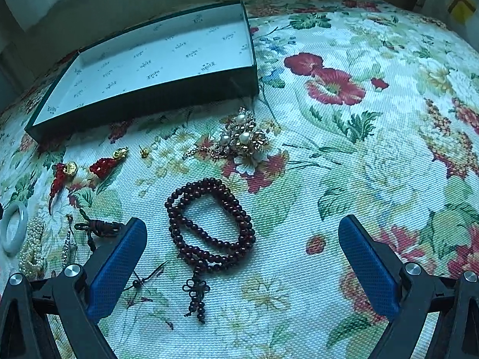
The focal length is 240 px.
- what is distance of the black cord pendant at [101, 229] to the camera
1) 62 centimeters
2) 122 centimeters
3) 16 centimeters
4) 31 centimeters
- 3) 16 centimeters
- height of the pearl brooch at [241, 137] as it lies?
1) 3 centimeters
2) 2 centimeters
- 2) 2 centimeters
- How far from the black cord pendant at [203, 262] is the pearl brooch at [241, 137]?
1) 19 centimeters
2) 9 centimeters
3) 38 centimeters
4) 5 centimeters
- 2) 9 centimeters
